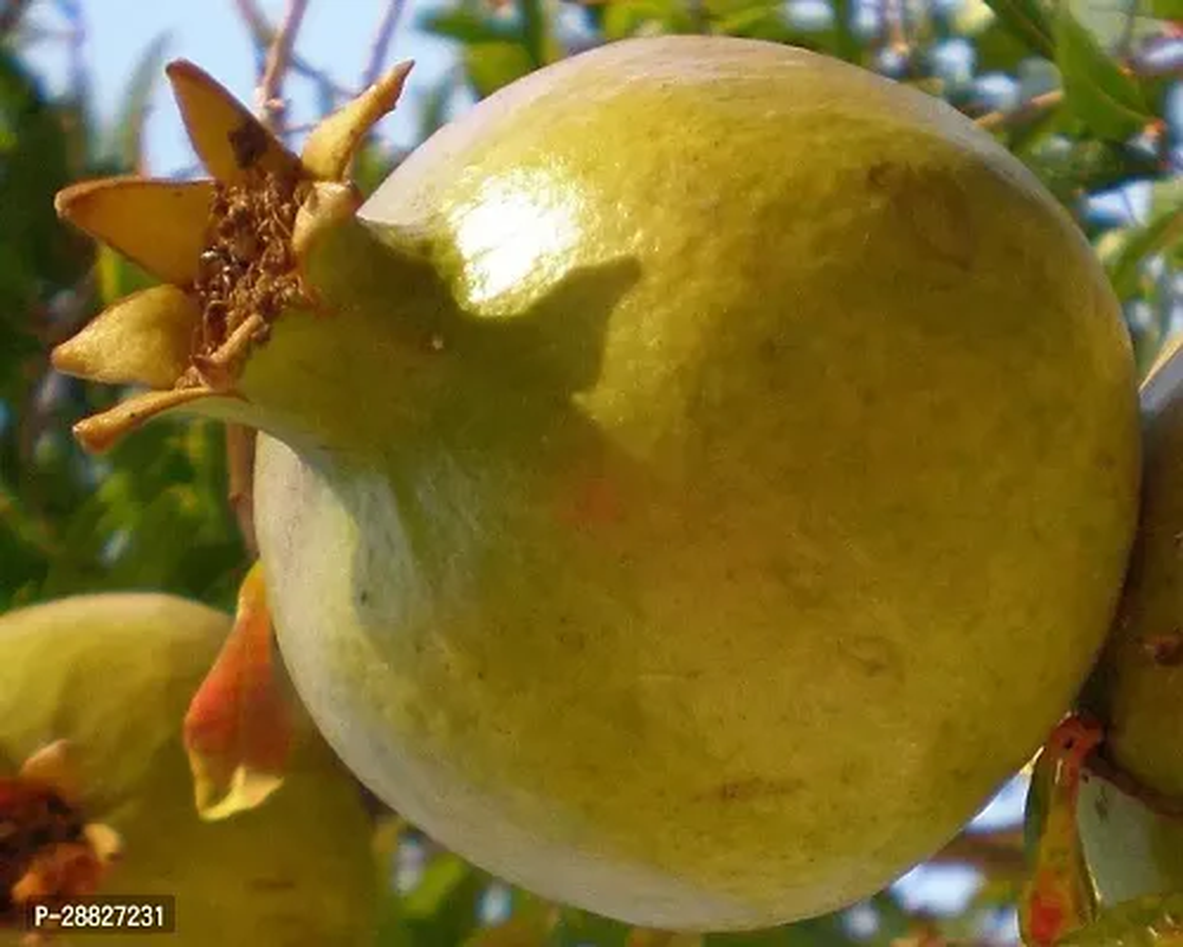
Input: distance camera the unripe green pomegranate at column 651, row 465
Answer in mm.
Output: 195
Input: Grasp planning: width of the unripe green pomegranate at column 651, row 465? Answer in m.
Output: 0.073
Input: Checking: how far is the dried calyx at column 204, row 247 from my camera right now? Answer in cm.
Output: 21.1
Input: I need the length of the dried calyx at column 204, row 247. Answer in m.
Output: 0.043
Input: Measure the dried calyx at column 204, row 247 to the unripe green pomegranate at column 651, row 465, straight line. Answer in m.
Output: 0.046
